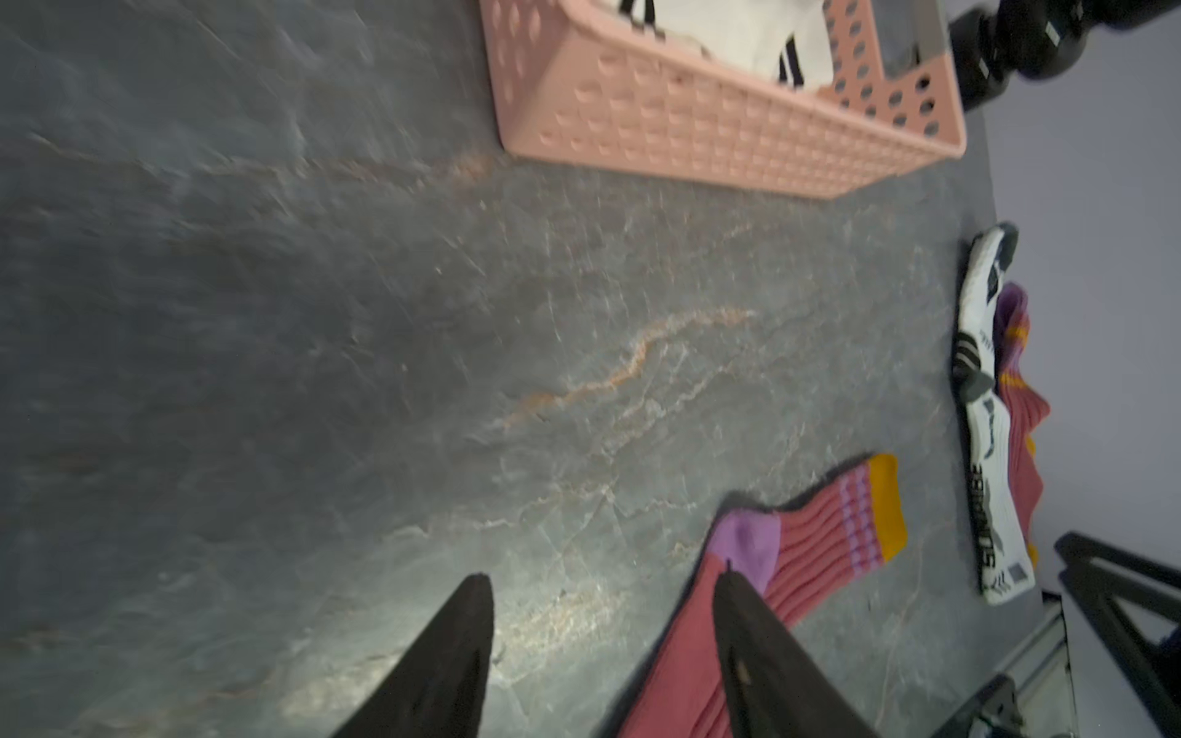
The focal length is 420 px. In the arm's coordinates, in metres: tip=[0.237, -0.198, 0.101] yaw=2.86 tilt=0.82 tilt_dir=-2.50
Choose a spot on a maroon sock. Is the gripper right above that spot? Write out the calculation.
Maroon sock: pixel (819, 537)
Going straight down, the gripper lands at: (596, 598)
Offset right in the picture: about 0.221 m
Offset up in the picture: about -0.029 m, ignoring height (the point only appears above the landing spot because of the viewpoint)
Picture right, in the arm's axes = (cos(yaw), sin(yaw)) = (cos(2.86), sin(2.86)) = (-0.961, 0.278)
Picture up, in the arm's axes = (-sin(yaw), cos(yaw)) = (-0.278, -0.961)
Move = offset right * picture right + offset up * picture up = 0.221 * (-0.961, 0.278) + (-0.029) * (-0.278, -0.961) = (-0.204, 0.089) m
Goal = tip + move = (0.237, -0.198) + (-0.204, 0.089) = (0.033, -0.109) m
Length of the move = sqrt((-0.204)^2 + 0.089^2) = 0.223 m
Lined up (within 0.02 m)? 0.223 >= 0.02, so no
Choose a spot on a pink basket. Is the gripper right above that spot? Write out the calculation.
Pink basket: pixel (672, 128)
Going straight down, the gripper lands at: (596, 598)
Offset right in the picture: about 0.061 m
Offset up in the picture: about 0.157 m
Picture right, in the arm's axes = (cos(yaw), sin(yaw)) = (cos(2.86), sin(2.86)) = (-0.961, 0.278)
Picture up, in the arm's axes = (-sin(yaw), cos(yaw)) = (-0.278, -0.961)
Move = offset right * picture right + offset up * picture up = 0.061 * (-0.961, 0.278) + 0.157 * (-0.278, -0.961) = (-0.102, -0.134) m
Goal = tip + move = (0.237, -0.198) + (-0.102, -0.134) = (0.135, -0.332) m
Length of the move = sqrt((-0.102)^2 + (-0.134)^2) = 0.168 m
Lined up (within 0.02 m)? 0.168 >= 0.02, so no
